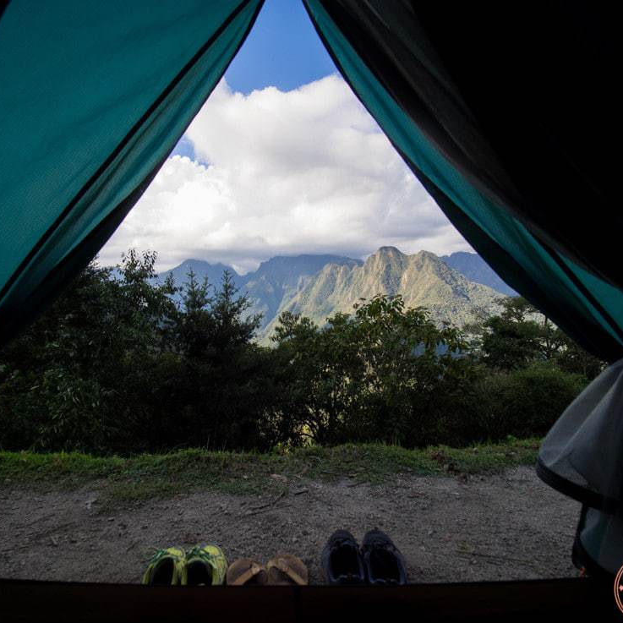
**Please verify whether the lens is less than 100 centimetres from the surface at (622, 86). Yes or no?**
Yes

